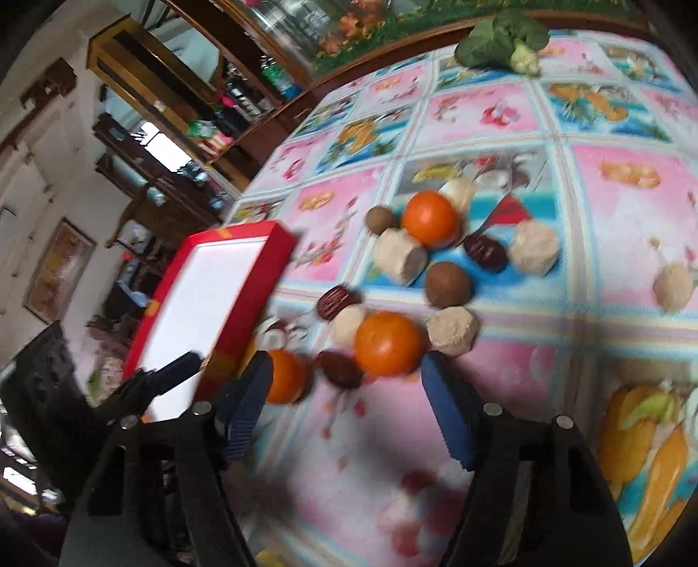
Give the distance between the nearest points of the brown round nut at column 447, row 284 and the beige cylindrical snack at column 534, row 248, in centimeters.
2.3 cm.

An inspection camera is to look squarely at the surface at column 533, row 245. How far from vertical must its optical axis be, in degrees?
9 degrees.

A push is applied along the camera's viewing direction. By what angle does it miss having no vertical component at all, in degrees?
43 degrees.

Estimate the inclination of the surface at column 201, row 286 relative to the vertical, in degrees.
87 degrees.

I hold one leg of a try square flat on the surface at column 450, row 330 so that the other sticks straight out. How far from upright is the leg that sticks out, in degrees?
6 degrees.

